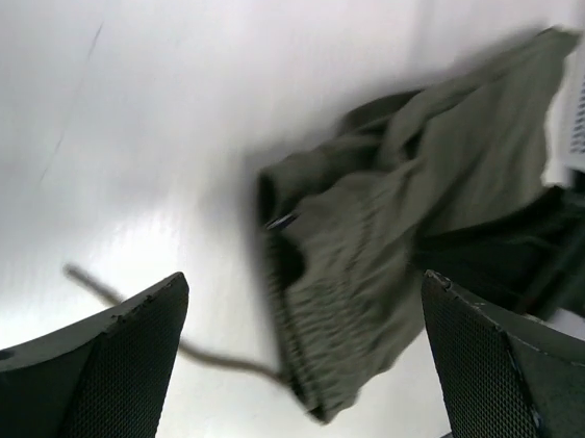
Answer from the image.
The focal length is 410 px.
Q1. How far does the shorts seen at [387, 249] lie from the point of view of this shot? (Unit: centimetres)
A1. 32.2

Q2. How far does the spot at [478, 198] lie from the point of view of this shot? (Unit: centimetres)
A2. 40.4

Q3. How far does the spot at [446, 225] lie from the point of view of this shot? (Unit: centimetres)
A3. 37.6

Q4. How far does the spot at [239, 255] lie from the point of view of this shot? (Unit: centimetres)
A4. 24.1

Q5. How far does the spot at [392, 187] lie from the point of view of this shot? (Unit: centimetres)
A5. 29.1

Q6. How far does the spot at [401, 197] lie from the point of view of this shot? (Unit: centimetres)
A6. 30.9

